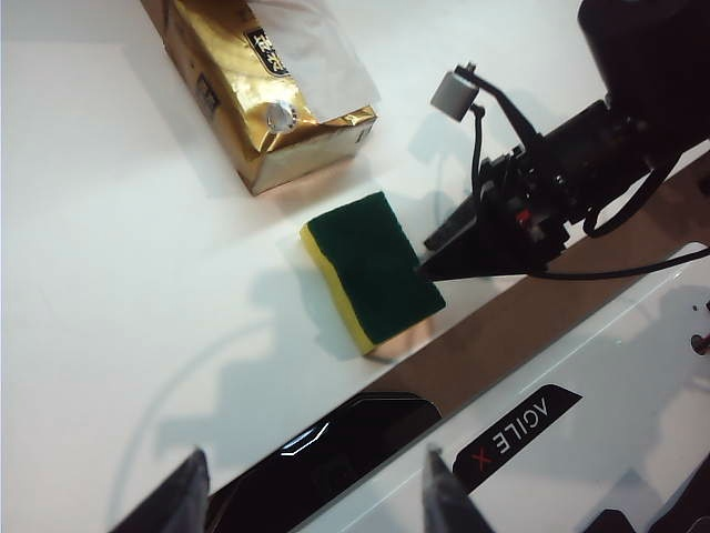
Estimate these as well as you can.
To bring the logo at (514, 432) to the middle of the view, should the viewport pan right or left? Right
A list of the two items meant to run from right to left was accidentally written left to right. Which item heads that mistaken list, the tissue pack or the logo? The tissue pack
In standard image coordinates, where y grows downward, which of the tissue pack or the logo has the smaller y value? The tissue pack
